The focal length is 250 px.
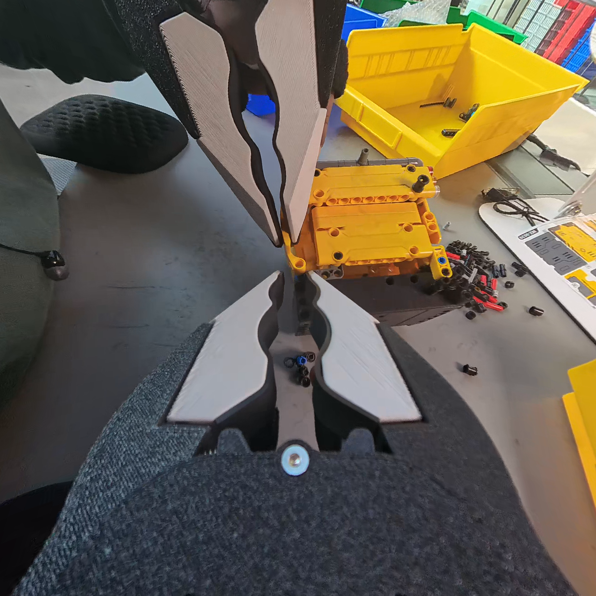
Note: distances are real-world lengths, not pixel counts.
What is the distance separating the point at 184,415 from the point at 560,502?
24.7cm

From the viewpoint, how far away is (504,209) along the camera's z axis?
334mm

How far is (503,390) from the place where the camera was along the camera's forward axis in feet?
0.66

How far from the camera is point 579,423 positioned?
0.595 feet

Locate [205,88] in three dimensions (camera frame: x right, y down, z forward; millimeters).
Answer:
(-41, -93, 110)

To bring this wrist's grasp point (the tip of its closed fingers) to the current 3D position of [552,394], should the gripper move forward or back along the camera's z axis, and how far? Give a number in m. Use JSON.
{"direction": "forward", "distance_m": 0.051}

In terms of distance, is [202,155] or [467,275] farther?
[202,155]

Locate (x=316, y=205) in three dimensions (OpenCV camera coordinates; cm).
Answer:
(1.2, -6.0, 16.1)

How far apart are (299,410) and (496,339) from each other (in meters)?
0.19

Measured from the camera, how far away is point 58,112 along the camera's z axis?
313 mm

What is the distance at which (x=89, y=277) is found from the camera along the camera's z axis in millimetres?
213

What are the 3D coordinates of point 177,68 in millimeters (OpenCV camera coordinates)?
(-52, -99, 108)

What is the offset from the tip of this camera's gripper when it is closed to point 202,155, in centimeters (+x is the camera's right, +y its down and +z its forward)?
(-12.6, -17.2, 17.6)

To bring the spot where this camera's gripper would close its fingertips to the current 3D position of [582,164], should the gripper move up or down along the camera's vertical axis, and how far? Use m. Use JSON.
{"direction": "up", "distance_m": 1.117}

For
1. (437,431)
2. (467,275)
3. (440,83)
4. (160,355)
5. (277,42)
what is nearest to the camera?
(437,431)

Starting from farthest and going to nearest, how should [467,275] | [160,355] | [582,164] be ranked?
[582,164] → [467,275] → [160,355]

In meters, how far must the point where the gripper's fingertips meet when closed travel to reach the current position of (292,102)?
0.08

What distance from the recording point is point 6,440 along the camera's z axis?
148 mm

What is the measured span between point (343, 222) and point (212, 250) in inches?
5.59

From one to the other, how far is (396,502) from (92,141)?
417mm

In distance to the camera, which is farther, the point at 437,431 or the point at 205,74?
the point at 205,74

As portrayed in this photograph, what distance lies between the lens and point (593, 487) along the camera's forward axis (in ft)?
0.54

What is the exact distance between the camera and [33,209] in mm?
194

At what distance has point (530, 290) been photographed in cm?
26.5

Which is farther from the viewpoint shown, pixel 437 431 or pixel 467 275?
pixel 467 275

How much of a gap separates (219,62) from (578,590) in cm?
33.0

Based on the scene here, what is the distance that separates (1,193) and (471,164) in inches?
21.05
